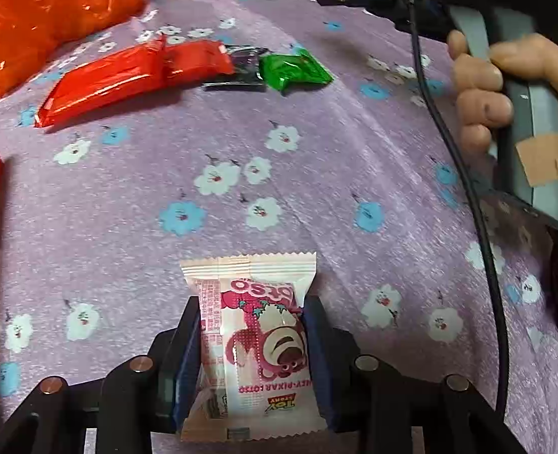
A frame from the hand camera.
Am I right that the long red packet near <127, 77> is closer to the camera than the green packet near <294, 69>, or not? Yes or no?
Yes.
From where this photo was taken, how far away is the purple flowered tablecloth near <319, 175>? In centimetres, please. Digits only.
17.4
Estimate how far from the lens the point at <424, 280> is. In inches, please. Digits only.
5.6
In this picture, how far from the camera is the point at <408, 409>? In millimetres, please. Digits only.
60
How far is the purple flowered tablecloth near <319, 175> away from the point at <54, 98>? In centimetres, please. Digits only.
20.2
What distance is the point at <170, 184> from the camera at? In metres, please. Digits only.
0.163
